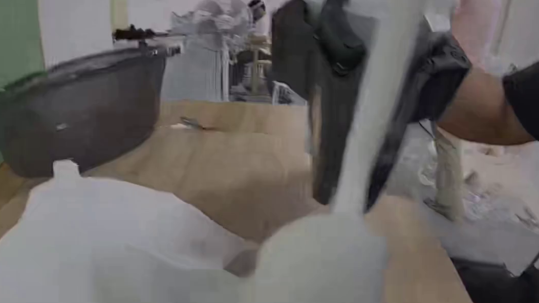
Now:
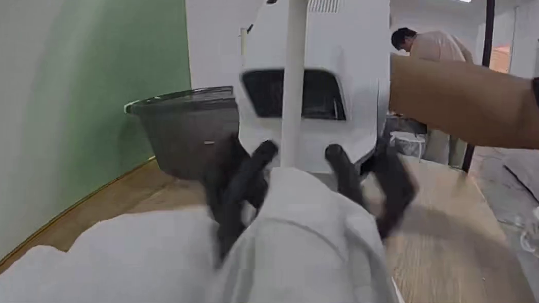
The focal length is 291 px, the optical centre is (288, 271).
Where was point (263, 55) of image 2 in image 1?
moved
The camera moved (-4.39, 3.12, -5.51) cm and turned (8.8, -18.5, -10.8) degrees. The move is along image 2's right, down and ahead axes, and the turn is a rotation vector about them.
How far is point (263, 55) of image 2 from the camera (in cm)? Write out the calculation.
Same point in image 1: it moved, so can't triangulate
Depth ≈ 9.9 cm
